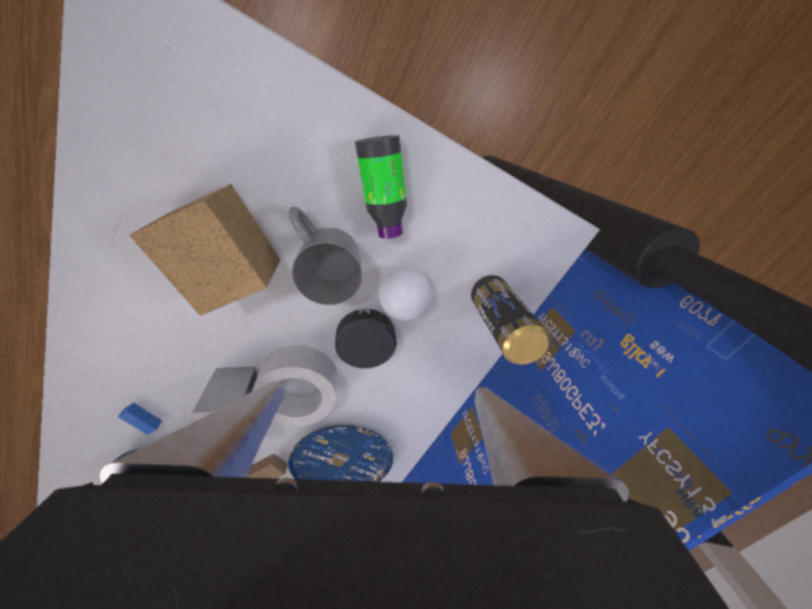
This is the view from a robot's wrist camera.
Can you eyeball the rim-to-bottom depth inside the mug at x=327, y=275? around 5.6 cm
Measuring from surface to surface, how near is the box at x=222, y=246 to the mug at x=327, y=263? around 2.4 cm
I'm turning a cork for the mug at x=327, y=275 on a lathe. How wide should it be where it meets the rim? around 7.5 cm
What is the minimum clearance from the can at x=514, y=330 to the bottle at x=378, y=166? around 13.1 cm
